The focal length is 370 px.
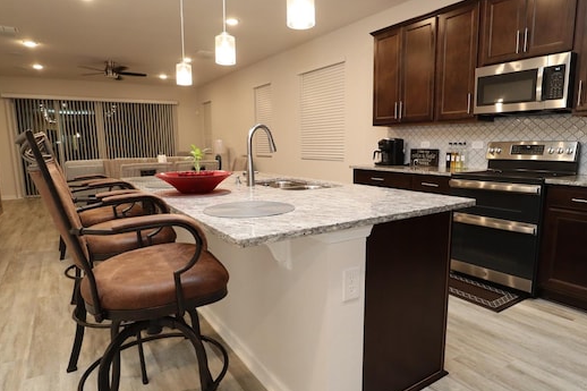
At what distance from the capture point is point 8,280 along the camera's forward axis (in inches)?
127

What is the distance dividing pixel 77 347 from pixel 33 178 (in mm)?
1056

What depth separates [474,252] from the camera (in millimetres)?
2986

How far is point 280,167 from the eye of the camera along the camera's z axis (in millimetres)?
6527

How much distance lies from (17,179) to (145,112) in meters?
3.18

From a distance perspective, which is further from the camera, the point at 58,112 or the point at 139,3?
the point at 58,112

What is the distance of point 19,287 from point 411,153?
3.97 metres

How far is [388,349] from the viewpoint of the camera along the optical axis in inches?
60.2

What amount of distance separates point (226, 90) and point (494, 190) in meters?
6.52

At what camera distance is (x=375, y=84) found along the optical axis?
13.4 feet

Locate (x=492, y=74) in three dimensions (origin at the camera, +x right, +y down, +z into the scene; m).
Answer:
(1.65, -1.00, 3.00)

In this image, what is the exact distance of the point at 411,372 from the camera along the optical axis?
1656 millimetres

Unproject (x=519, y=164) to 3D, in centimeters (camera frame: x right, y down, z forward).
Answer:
(198, -27, 314)

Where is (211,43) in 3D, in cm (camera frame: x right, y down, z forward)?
(-122, -227, 557)

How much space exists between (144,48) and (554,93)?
5498 mm

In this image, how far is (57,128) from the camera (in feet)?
28.5

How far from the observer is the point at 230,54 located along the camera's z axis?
7.37ft

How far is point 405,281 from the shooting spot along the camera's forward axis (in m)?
1.56

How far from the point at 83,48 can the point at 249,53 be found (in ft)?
8.32

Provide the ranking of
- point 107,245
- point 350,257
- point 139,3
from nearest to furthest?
point 350,257
point 107,245
point 139,3

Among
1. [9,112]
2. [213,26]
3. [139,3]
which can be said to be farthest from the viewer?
[9,112]

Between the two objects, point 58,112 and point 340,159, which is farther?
point 58,112

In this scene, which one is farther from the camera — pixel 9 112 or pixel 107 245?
pixel 9 112
